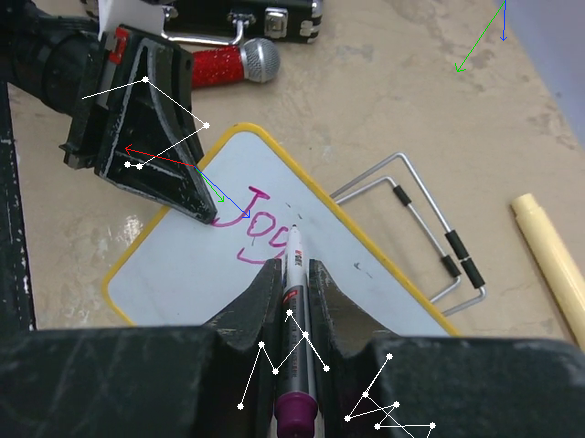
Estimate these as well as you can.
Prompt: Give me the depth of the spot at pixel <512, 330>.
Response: I'd say 40.0 cm.

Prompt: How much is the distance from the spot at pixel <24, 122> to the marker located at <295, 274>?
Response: Somewhere around 43.6 cm.

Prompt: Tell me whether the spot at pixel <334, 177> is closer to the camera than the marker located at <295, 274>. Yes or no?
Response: no

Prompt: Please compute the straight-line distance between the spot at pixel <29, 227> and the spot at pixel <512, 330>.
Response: The distance is about 53.6 cm.

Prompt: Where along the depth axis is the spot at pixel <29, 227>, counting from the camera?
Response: It's about 37.4 cm away.

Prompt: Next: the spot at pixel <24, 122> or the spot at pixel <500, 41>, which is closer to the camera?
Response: Going with the spot at pixel <24, 122>.

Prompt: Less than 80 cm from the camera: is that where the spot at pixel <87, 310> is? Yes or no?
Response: yes

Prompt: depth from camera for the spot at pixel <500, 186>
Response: Maybe 45.8 cm.

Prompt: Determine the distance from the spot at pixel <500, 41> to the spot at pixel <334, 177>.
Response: Estimated: 36.2 cm.

